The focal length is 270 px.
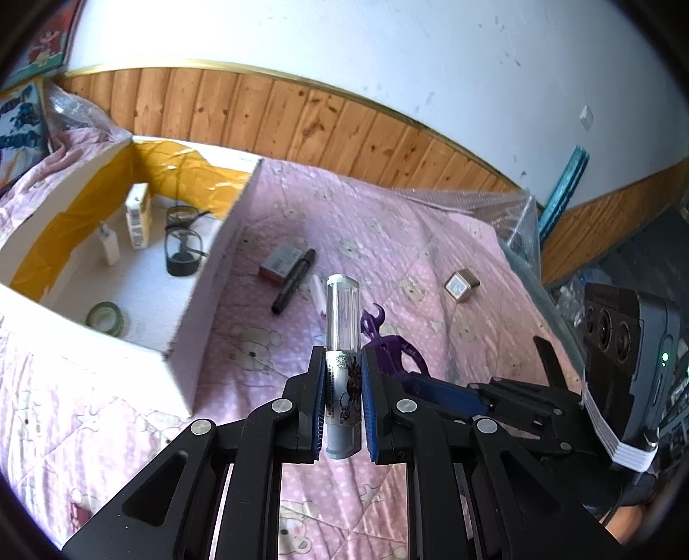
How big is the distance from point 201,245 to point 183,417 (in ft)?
0.745

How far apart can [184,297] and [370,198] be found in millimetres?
523

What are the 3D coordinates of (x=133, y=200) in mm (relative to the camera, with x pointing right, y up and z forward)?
(-251, 104, 237)

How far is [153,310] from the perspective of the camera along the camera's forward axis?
24.1cm

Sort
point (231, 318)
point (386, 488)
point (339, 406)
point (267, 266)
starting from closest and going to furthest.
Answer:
1. point (339, 406)
2. point (386, 488)
3. point (231, 318)
4. point (267, 266)

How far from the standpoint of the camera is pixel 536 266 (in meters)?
0.856

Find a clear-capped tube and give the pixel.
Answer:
(342,345)

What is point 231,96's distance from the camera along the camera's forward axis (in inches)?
18.95

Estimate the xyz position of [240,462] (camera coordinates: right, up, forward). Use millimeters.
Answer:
(-26, -45, 54)

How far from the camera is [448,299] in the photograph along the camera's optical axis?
1.543 feet

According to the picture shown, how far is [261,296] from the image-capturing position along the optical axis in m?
0.319

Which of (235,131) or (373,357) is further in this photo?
(235,131)

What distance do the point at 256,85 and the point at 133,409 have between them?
2.180 ft

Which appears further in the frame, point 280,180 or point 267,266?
point 280,180

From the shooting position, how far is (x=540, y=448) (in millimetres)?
76

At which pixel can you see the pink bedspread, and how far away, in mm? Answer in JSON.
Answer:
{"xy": [430, 241], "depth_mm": 599}

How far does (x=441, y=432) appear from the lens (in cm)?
6.5

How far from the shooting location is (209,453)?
5.7 cm

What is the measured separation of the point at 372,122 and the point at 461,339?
56.4cm
